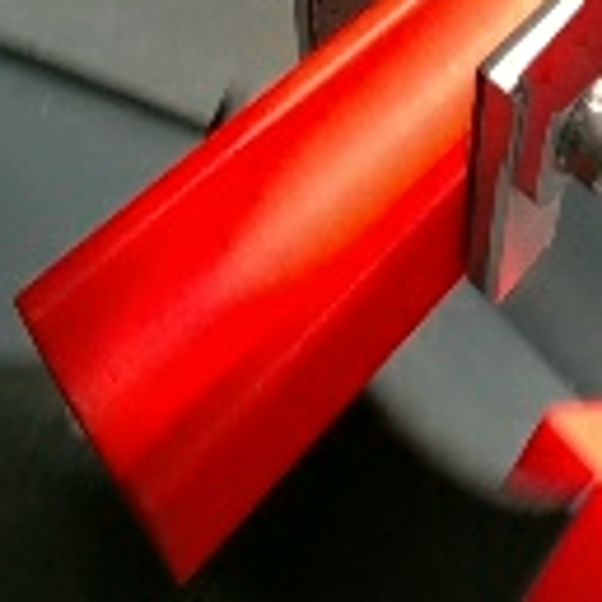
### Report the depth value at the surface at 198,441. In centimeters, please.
Close to 10.7 cm.

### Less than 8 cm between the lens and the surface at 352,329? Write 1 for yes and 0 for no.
0

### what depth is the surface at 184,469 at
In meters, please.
Roughly 0.107 m.

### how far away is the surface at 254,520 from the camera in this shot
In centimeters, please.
About 18.5 cm.

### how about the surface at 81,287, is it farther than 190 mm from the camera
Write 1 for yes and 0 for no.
0

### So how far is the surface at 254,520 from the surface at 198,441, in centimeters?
I'd say 8.2 cm.

